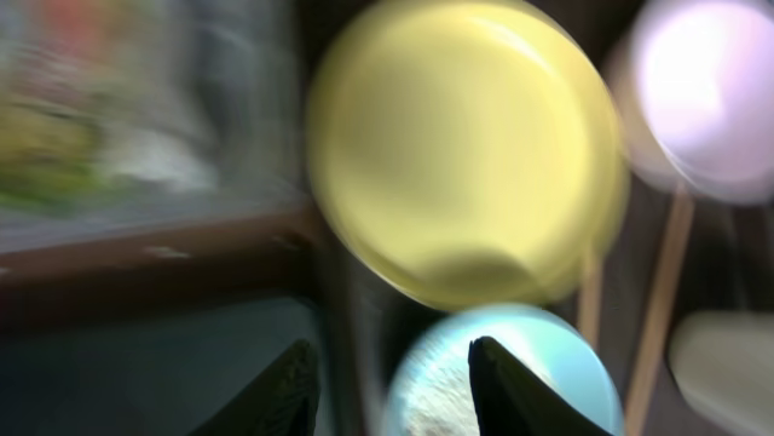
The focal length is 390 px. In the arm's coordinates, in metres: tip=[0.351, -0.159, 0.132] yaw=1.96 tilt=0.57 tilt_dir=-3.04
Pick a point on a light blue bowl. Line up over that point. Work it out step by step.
Light blue bowl: pixel (541, 339)
Where the gripper would land: (345, 297)
Gap right in the picture ~ 0.106 m
Gap up in the picture ~ -0.022 m
Picture right, in the arm's axes = (cos(yaw), sin(yaw)) = (cos(1.96), sin(1.96)) = (-0.379, 0.925)
Picture up, in the arm's axes = (-sin(yaw), cos(yaw)) = (-0.925, -0.379)
Move = gap right * picture right + gap up * picture up = 0.106 * (-0.379, 0.925) + (-0.022) * (-0.925, -0.379) = (-0.020, 0.106) m
New position = tip + move = (0.351, -0.159) + (-0.020, 0.106) = (0.331, -0.053) m
Distance to move = sqrt((-0.020)**2 + 0.106**2) = 0.108 m
Lined up to begin with (within 0.02 m)? 0.108 >= 0.02, so no
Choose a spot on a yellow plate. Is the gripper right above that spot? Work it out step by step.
Yellow plate: pixel (468, 173)
Where the gripper would land: (345, 297)
Gap right in the picture ~ 0.074 m
Gap up in the picture ~ 0.075 m
Picture right, in the arm's axes = (cos(yaw), sin(yaw)) = (cos(1.96), sin(1.96)) = (-0.379, 0.925)
Picture up, in the arm's axes = (-sin(yaw), cos(yaw)) = (-0.925, -0.379)
Move = gap right * picture right + gap up * picture up = 0.074 * (-0.379, 0.925) + 0.075 * (-0.925, -0.379) = (-0.097, 0.040) m
New position = tip + move = (0.351, -0.159) + (-0.097, 0.040) = (0.254, -0.119) m
Distance to move = sqrt((-0.097)**2 + 0.040**2) = 0.105 m
Lined up (within 0.02 m)? 0.105 >= 0.02, so no
